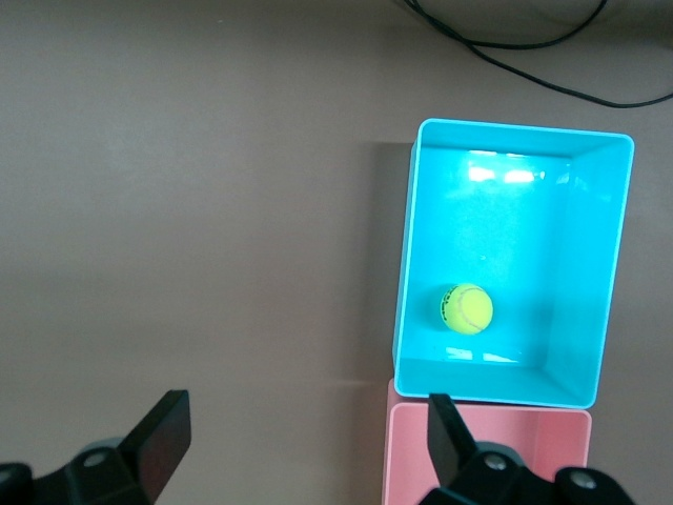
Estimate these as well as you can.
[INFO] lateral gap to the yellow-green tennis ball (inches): right by 6.8
